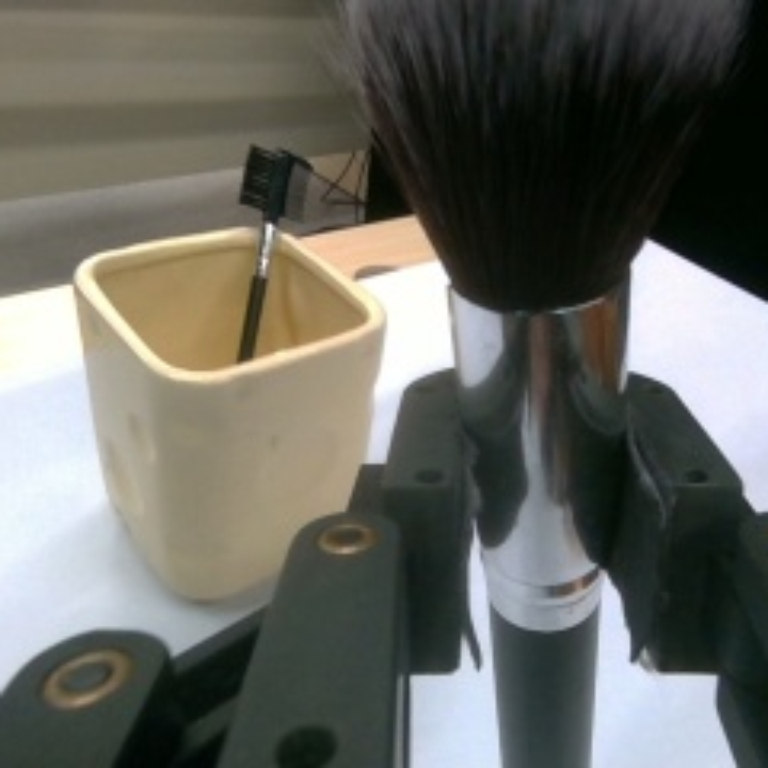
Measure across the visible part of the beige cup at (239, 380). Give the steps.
Real span ≈ 12.9 cm
Edge pixels: (219, 235), (268, 577)
Apparent span = √((268 − 219)² + (577 − 235)²) = 345 px
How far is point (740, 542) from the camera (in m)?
0.071
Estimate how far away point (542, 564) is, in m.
0.090
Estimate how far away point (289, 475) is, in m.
0.235
